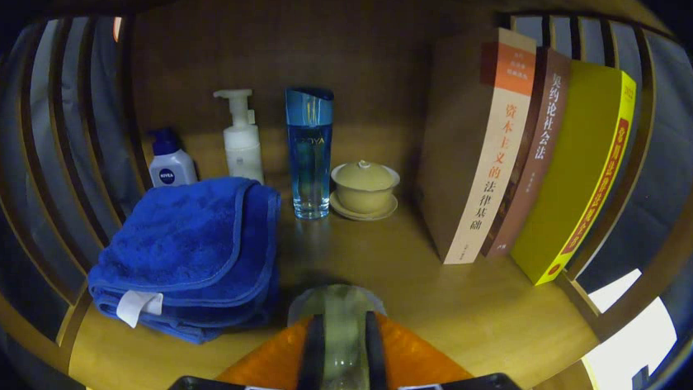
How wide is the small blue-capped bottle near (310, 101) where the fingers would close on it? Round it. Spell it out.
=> five centimetres
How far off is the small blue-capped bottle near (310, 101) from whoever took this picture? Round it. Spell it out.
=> twenty-five centimetres
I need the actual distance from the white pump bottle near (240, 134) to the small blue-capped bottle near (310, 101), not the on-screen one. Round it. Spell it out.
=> ten centimetres
